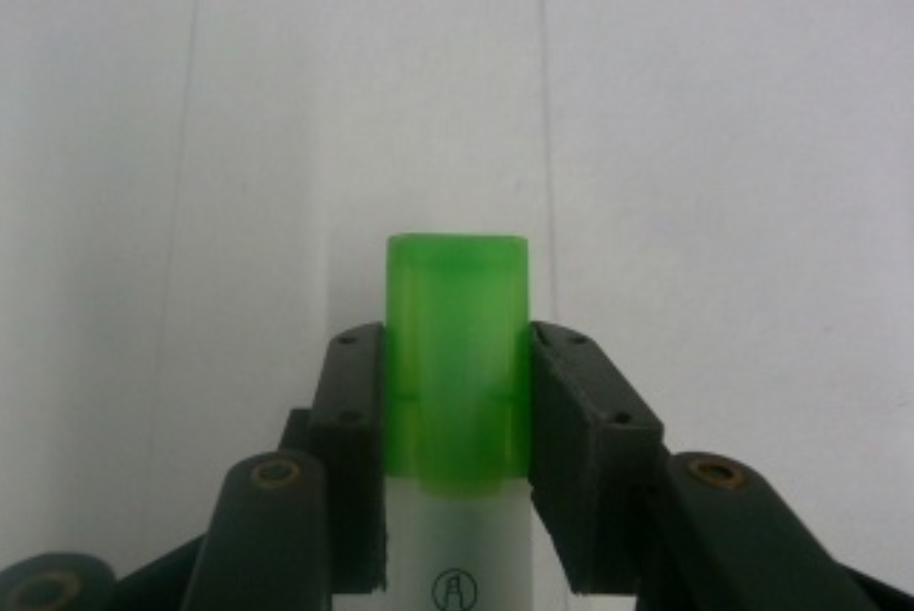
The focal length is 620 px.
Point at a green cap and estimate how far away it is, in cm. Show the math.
Pixel: (455, 274)
Endpoints: (387, 365), (526, 365)
Size in pixels = 526 − 387 = 139 px
Actual size ≈ 2.1 cm
Depth = focal length × actual size ÷ size in pixels = 620 × 2.1 ÷ 139 = 9.4 cm
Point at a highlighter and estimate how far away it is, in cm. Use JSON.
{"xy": [458, 527], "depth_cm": 8.9}
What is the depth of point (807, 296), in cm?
15.2
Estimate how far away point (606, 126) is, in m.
0.161
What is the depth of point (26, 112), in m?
0.150
